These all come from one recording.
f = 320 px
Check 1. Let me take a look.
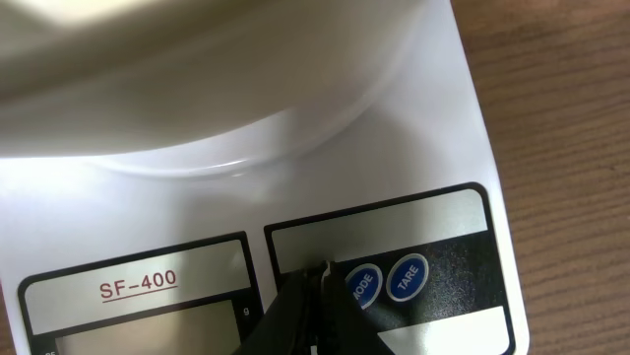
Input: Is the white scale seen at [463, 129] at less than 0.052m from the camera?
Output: No.
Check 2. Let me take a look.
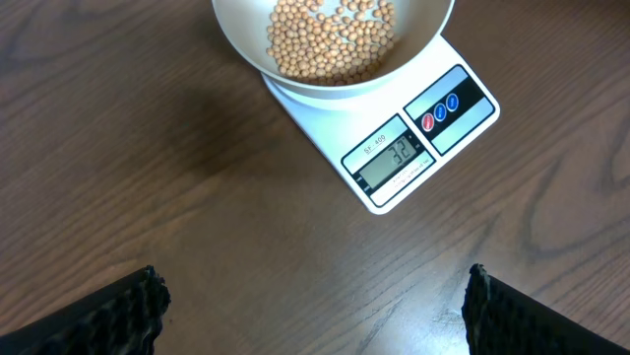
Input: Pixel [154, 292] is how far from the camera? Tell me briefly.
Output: Along the camera's viewing axis, pixel [154, 292] is 0.096m out.
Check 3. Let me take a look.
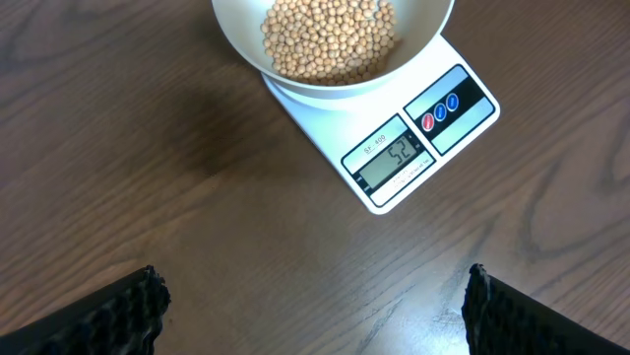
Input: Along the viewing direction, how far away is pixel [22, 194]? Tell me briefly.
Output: Pixel [22, 194] sits 0.309m from the camera.
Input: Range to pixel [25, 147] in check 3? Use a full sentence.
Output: As far as I can tell, pixel [25, 147] in check 3 is 0.315m from the camera.
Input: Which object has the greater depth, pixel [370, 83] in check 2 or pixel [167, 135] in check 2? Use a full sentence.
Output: Between pixel [370, 83] in check 2 and pixel [167, 135] in check 2, the object deeper in the scene is pixel [167, 135] in check 2.
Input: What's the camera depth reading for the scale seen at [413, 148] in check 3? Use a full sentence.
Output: The scale seen at [413, 148] in check 3 lies at roughly 0.287m from the camera.
